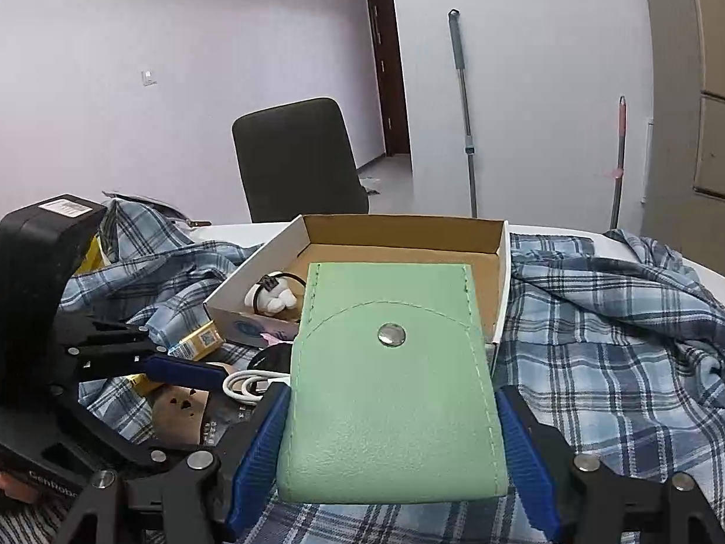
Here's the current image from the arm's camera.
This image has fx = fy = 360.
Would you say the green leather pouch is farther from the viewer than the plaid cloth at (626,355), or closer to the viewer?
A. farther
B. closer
B
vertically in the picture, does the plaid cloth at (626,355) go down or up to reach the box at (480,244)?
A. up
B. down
A
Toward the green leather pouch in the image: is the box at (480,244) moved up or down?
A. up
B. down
B
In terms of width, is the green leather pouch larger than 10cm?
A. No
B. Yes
A
